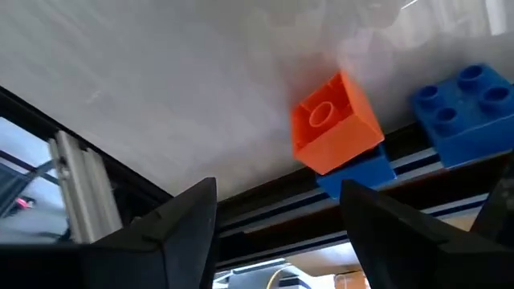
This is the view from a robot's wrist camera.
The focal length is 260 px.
Prompt: Scanning the image from left to right, would you reach the blue block near (463, 107) before or after the gripper?
Response: after

Prompt: With the camera's leftward direction counted as positive, is the sideways correction the gripper needs to line up with the blue block near (463, 107) negative or positive?
Response: negative

Prompt: Someone directly in front of the camera, looking back at it, wants to face the orange block near (336, 128). Should they turn right or left?
Response: left

